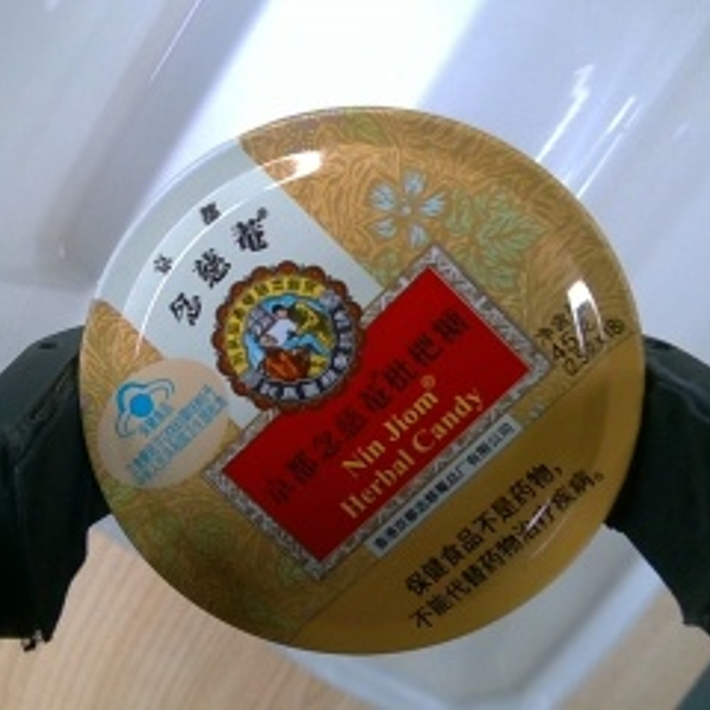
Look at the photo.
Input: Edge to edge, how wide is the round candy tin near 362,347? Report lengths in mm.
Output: 66 mm.
